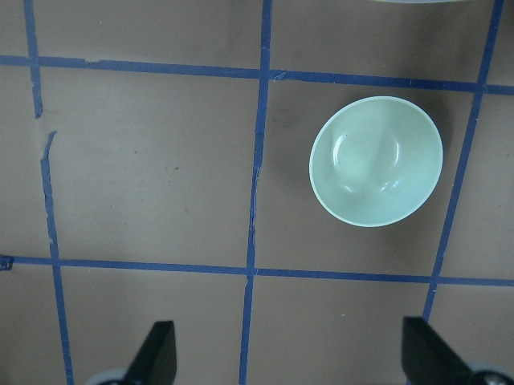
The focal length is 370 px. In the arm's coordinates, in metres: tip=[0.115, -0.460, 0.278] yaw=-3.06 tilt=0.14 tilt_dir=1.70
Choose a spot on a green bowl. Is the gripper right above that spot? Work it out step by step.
Green bowl: at (375, 164)
Spot straight below the gripper: (267, 181)
Error right in the image ≈ 0.125 m
Error up in the image ≈ 0.018 m
Image right, in the arm's axes = (cos(yaw), sin(yaw)) = (cos(-3.06), sin(-3.06)) = (-0.997, -0.082)
Image up, in the arm's axes = (-sin(yaw), cos(yaw)) = (0.082, -0.997)
Move = error right × image right + error up × image up = 0.125 × (-0.997, -0.082) + 0.018 × (0.082, -0.997) = (-0.123, -0.028) m
New position = tip + move = (0.115, -0.460) + (-0.123, -0.028) = (-0.008, -0.488) m
Length of the move = √((-0.123)² + (-0.028)²) = 0.126 m
Lined up (within 0.02 m)? 0.126 ≥ 0.02, so no
